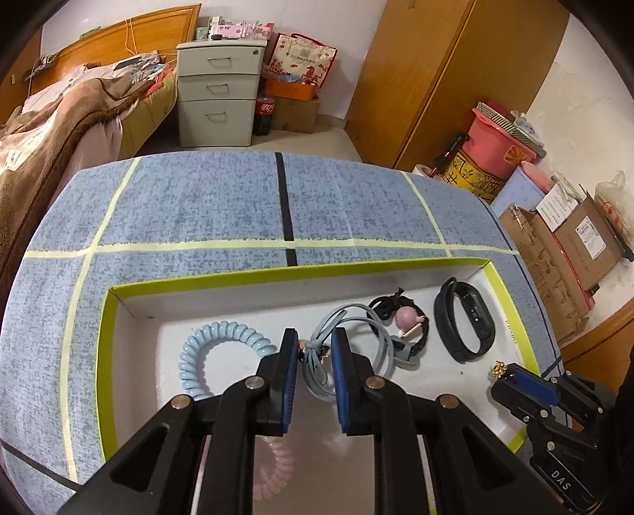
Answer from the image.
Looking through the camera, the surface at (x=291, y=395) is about 8 cm away.
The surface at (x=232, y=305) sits 13 cm from the camera.
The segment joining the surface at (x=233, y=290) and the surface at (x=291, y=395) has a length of 6 cm.
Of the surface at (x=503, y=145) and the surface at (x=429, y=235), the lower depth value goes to the surface at (x=429, y=235).
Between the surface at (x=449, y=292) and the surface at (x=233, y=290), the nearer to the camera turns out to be the surface at (x=233, y=290).
